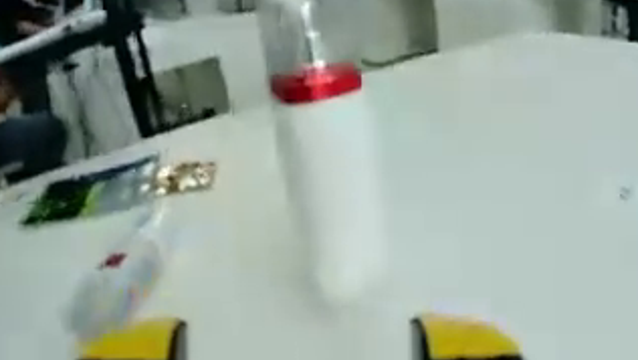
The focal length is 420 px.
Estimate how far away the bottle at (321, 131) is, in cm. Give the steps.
Real size ≈ 4.4 cm
Opposite edges: (278, 137), (374, 124)
Size in pixels = √((374 - 278)² + (137 - 124)²) = 97 px
Depth = focal length × real size / size in pixels = 420 × 4.4 / 97 = 19.1 cm
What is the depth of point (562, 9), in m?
2.33
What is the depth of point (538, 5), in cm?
221.6
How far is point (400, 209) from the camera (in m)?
0.30
